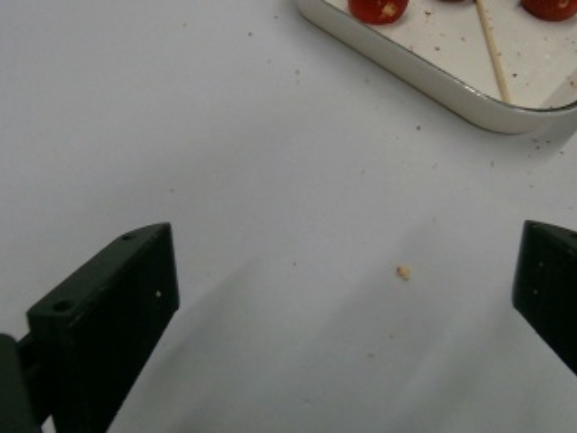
From where this photo was taken, how far away is the tray at (455,60)?
[1] 0.317 m
[2] 0.173 m
[3] 1.059 m
[4] 0.579 m
[2] 0.173 m
How far is the skewer at (491,46) from where the picture was taken?
[1] 0.089 m
[2] 0.178 m
[3] 0.356 m
[4] 0.044 m
[2] 0.178 m
What's the extra depth of the spot at pixel (226,361) beyond the spot at pixel (568,248)?
[1] 0.035 m
[2] 0.072 m
[1] 0.035 m
So which is further, the spot at pixel (480,55) or the spot at pixel (274,368)?
[1] the spot at pixel (274,368)
[2] the spot at pixel (480,55)
[2] the spot at pixel (480,55)
